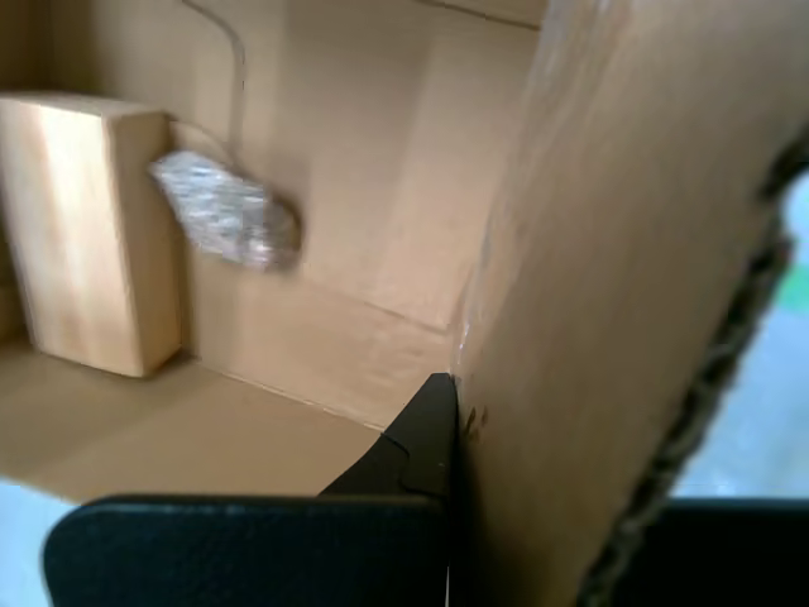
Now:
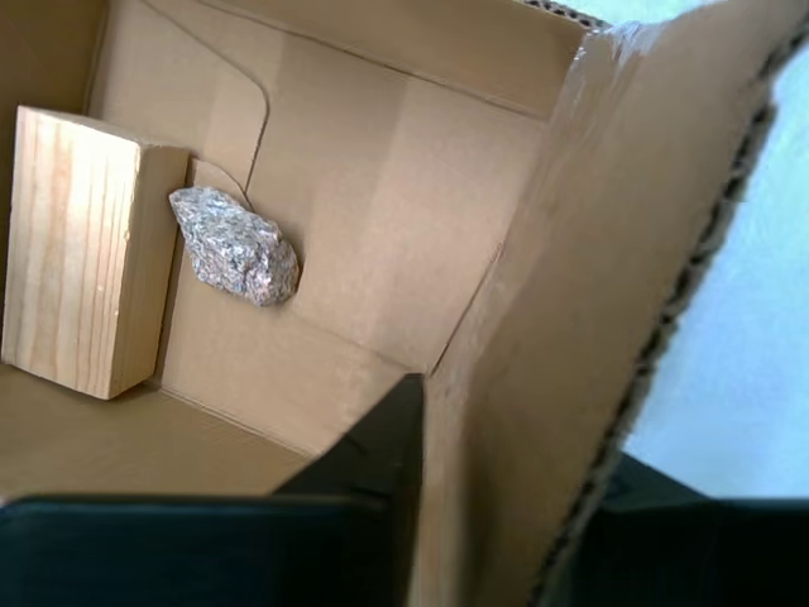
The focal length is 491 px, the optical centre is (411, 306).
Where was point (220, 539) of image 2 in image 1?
on the gripper
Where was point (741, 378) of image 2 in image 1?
out of view
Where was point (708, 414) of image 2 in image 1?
out of view
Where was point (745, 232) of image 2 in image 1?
out of view
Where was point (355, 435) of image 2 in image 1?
on the gripper
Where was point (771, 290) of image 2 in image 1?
out of view
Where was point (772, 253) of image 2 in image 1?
out of view
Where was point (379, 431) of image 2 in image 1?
on the gripper
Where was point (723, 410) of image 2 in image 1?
out of view
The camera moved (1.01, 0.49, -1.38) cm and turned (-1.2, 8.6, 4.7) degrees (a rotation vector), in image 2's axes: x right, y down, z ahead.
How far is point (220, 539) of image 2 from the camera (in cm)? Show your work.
Same point in image 1: it moves with the camera, so can't triangulate
Depth by eye ≈ 3.5 cm
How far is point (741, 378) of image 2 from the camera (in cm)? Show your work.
Same point in image 1: out of view, so can't triangulate
Depth by eye ≈ 24.3 cm
